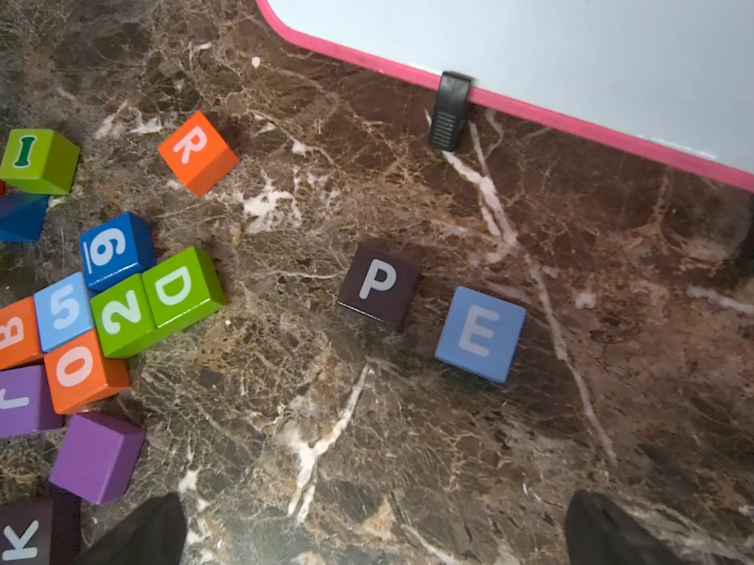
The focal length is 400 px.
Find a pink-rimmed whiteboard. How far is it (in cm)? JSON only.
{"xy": [740, 53], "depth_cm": 13.2}
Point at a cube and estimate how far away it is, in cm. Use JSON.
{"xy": [41, 156], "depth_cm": 21.7}
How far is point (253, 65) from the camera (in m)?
0.229
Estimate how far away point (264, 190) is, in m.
0.212
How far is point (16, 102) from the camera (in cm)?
25.5
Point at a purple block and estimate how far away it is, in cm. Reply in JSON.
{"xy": [22, 414], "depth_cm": 19.1}
